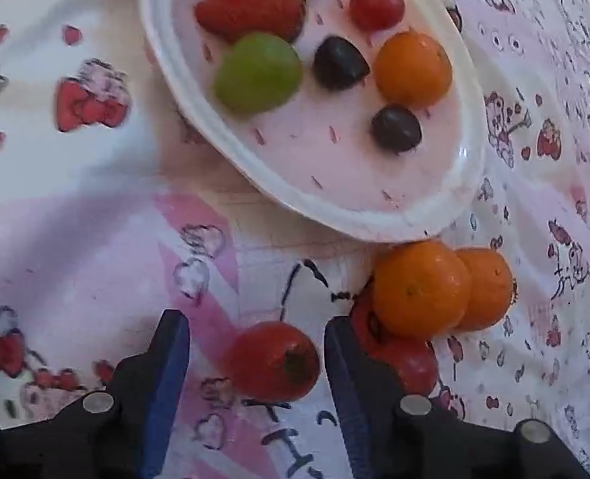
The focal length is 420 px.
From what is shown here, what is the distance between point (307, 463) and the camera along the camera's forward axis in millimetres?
136

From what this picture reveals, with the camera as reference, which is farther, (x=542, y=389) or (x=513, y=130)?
(x=513, y=130)

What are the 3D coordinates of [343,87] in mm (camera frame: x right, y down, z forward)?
(24, -72, 186)

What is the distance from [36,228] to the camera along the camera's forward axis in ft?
0.34

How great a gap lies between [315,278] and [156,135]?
81 mm

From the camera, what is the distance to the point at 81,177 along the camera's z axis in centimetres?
11.4

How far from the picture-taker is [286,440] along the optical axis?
13.9 centimetres

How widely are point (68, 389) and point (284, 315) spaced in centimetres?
8.2

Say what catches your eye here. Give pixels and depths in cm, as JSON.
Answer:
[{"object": "white plate", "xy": [386, 213], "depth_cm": 17.2}, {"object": "small red tomato", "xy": [274, 361], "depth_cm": 12.3}]

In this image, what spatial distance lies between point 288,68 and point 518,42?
25.2cm

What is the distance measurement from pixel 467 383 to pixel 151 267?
166mm

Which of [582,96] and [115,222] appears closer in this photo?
[115,222]

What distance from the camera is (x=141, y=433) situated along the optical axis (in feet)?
0.22

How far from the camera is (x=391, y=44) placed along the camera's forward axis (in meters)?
0.20

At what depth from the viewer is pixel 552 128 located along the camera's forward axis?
282 mm

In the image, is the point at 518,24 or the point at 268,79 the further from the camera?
the point at 518,24

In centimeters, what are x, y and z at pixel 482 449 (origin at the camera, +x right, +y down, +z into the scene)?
(3.7, 4.0, 6.7)

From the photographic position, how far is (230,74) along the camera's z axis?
14.3 centimetres
